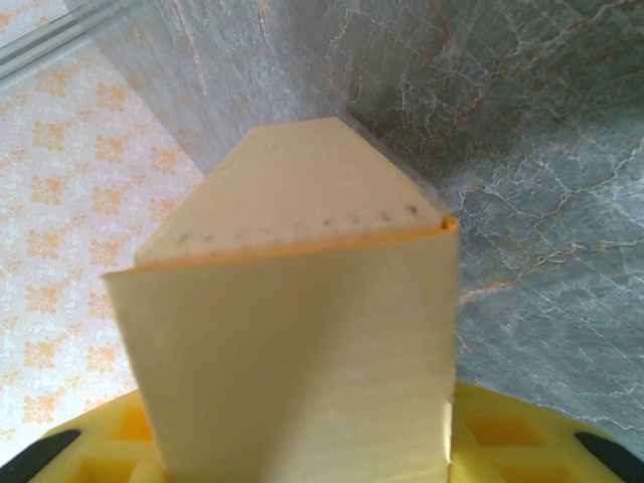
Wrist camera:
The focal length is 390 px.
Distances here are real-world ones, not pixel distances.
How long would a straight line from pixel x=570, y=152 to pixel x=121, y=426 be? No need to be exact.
12 centimeters.
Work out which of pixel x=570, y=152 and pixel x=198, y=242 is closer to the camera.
Pixel x=198, y=242.
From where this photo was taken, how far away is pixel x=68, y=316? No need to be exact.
68 centimeters.
